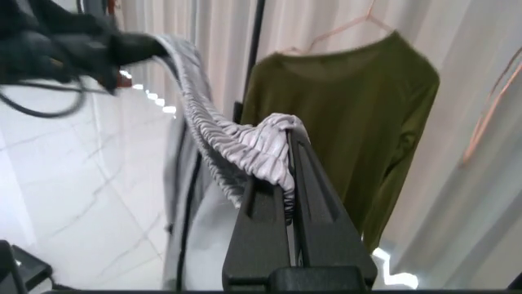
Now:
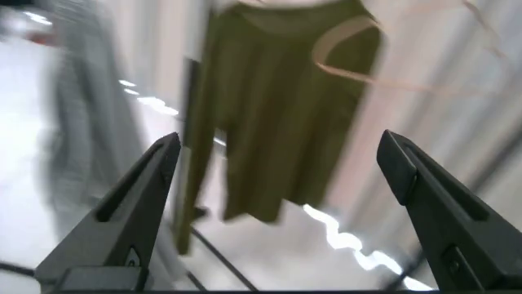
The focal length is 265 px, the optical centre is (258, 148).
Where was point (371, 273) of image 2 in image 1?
out of view
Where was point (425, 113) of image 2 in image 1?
[491, 145]
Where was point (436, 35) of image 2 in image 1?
[498, 62]
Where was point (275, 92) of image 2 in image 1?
[323, 137]
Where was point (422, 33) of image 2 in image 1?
[481, 60]
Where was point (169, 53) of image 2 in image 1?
[219, 92]
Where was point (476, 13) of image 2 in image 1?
out of view
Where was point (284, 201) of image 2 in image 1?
hidden
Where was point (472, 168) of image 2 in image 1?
out of view
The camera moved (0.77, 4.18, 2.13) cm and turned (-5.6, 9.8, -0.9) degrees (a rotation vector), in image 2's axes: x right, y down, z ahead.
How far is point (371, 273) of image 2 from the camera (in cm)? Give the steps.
Same point in image 1: out of view, so can't triangulate
Depth ≈ 120.9 cm
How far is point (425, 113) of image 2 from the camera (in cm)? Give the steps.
Same point in image 1: (491, 145)
Lens distortion: too large to triangulate
Depth ≈ 100.9 cm
